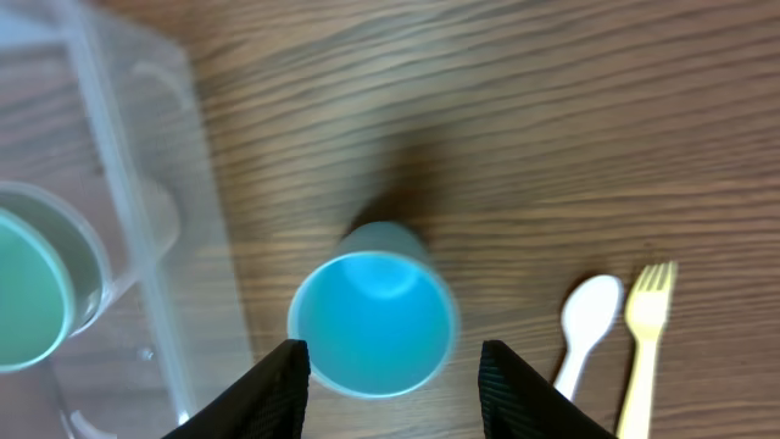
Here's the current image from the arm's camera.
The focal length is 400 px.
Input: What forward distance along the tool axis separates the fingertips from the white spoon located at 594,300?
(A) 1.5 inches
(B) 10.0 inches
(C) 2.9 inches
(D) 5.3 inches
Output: D
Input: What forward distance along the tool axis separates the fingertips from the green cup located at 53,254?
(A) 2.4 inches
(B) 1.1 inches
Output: A
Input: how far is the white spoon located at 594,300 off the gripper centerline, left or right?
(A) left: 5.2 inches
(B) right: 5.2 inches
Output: B
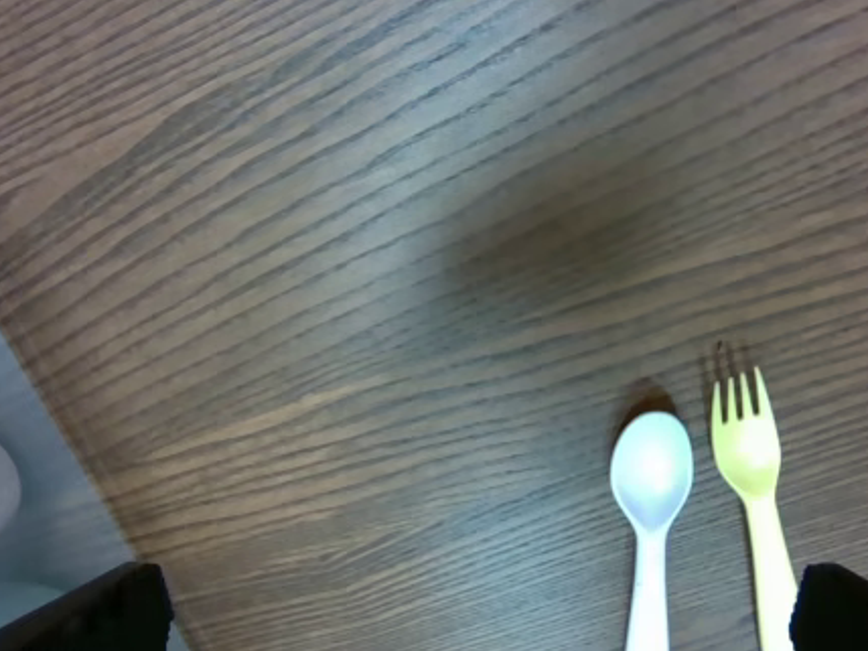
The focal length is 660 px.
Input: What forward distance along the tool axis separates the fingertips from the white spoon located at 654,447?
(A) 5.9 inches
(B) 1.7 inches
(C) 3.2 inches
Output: A
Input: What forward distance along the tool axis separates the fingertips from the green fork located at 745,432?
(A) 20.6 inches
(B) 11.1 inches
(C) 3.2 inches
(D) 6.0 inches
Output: D
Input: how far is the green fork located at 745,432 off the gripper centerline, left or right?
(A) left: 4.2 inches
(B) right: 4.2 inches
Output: B
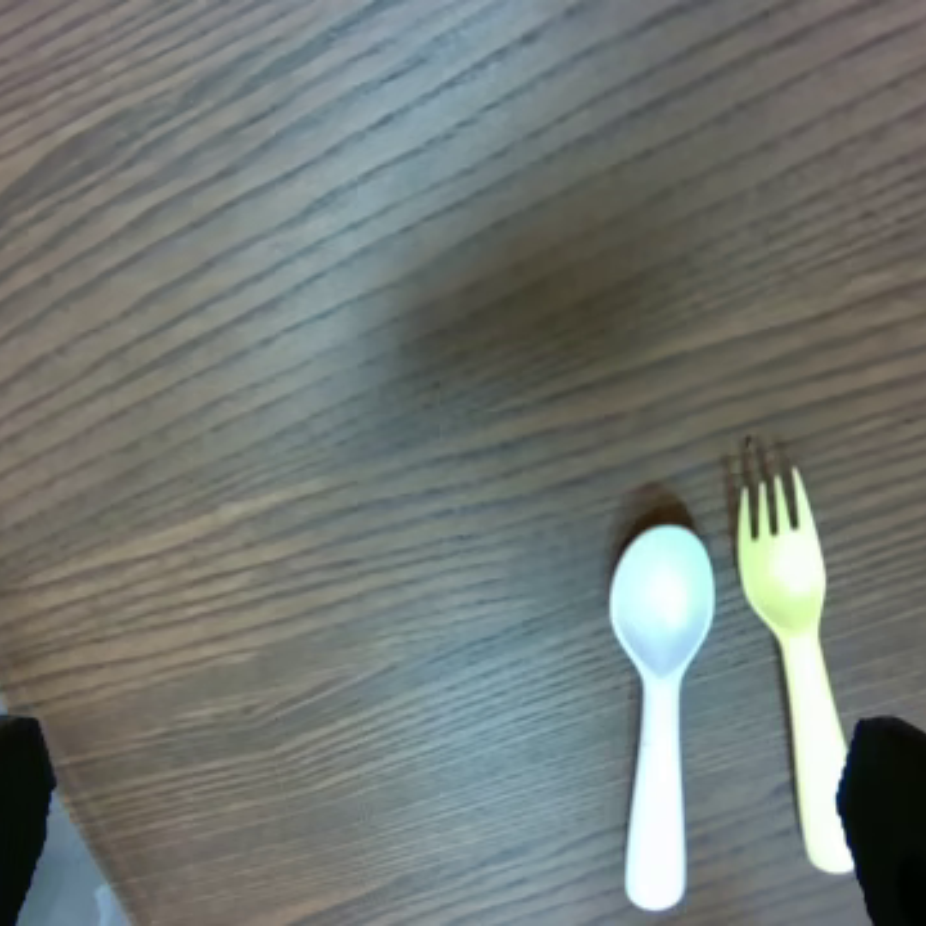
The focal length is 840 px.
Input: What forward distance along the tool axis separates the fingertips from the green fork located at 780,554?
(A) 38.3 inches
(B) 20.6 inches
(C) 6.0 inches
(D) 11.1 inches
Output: C
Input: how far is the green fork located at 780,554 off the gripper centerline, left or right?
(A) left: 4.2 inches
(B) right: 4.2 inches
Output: B
